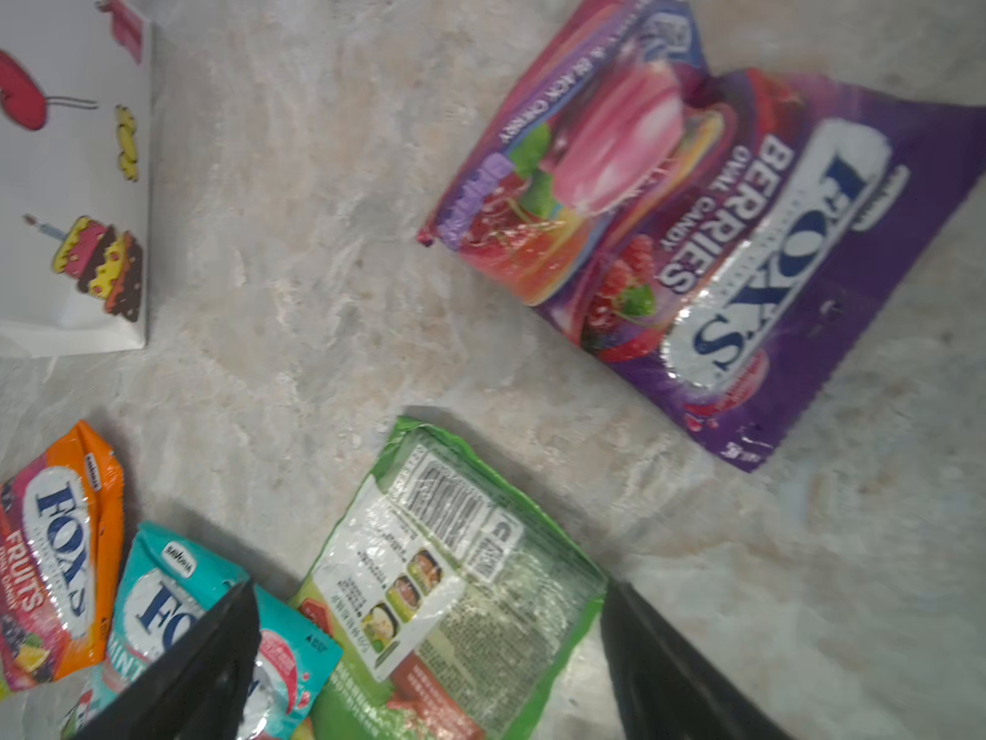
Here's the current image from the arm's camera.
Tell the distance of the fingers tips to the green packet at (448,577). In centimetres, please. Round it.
From the end effector fingertips to the green packet at (448,577) it is 10 centimetres.

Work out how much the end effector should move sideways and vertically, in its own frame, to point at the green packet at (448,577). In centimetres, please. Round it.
The in-plane displacement from the gripper axis to the green packet at (448,577) amounts to 1 centimetre right and 8 centimetres down.

